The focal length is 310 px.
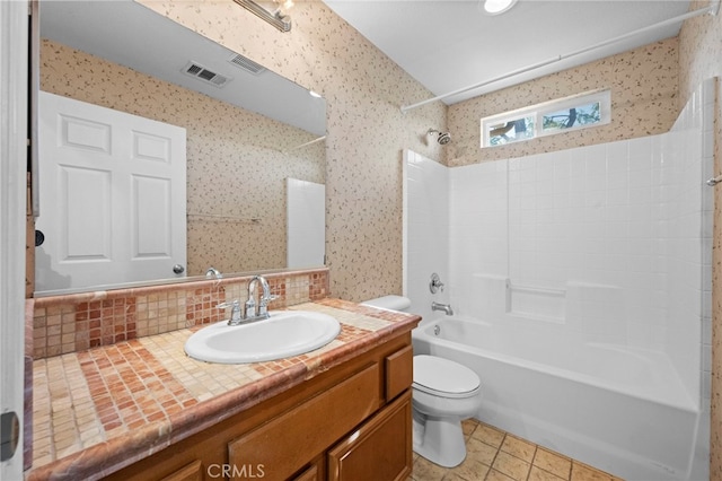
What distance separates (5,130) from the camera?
30 cm

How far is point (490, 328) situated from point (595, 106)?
6.31ft

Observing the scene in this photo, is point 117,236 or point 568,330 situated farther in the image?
point 568,330

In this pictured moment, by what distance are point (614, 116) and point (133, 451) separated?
3091mm

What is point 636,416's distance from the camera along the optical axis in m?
1.49

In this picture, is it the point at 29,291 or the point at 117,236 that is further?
the point at 117,236

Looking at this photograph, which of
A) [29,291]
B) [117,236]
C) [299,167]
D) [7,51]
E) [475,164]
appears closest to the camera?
[7,51]

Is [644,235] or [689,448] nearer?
[689,448]

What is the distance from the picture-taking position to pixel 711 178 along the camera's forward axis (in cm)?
141

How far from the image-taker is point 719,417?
125 cm

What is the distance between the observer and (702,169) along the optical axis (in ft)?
4.80

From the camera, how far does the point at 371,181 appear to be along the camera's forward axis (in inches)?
81.0

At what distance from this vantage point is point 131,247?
1059mm

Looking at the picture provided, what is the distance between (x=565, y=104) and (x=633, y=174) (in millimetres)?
761

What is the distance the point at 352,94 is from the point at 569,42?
149cm

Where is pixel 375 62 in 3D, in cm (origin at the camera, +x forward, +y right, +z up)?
(209, 10, 121)

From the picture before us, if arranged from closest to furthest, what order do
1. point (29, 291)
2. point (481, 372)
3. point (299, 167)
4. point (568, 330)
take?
point (29, 291) < point (299, 167) < point (481, 372) < point (568, 330)

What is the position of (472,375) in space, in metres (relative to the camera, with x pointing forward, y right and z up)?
(1.75, 0.64, -0.77)

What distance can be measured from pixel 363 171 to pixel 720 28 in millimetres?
1723

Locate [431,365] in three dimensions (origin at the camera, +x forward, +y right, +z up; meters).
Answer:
(1.88, 0.43, -0.77)

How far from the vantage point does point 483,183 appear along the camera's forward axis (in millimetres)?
2730

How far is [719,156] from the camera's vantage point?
1353mm

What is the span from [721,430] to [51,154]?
103 inches
